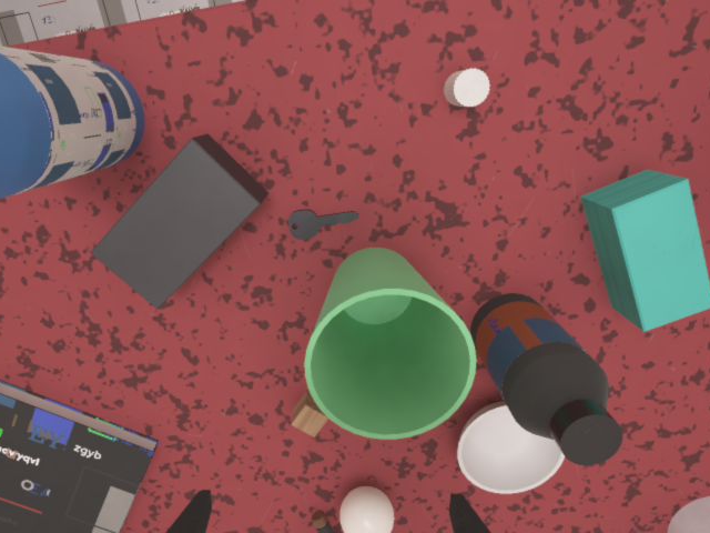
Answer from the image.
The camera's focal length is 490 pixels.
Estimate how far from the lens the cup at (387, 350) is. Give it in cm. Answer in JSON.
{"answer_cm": 32.2}
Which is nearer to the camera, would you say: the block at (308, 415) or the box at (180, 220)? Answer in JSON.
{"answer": "box"}
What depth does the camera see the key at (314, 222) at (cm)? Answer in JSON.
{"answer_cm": 32.6}
